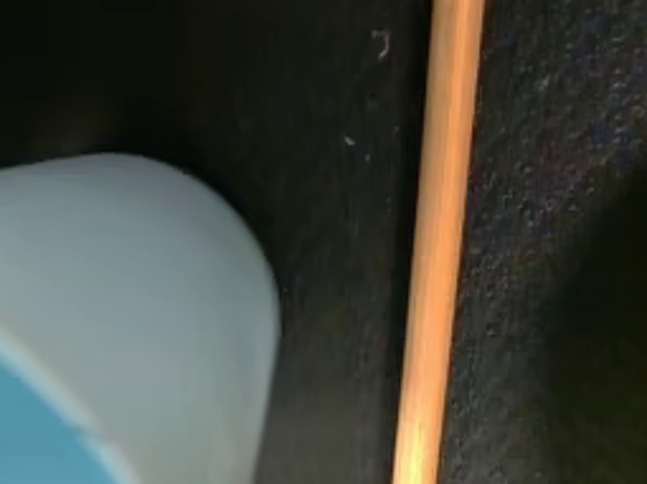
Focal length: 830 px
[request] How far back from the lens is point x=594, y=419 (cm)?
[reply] around 14.6 cm
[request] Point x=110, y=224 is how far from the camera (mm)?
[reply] around 110 mm
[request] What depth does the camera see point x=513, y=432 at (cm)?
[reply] around 14.9 cm
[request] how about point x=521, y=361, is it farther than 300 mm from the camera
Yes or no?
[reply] no
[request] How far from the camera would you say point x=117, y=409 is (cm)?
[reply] around 8.1 cm
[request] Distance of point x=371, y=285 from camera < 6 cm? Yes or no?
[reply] no
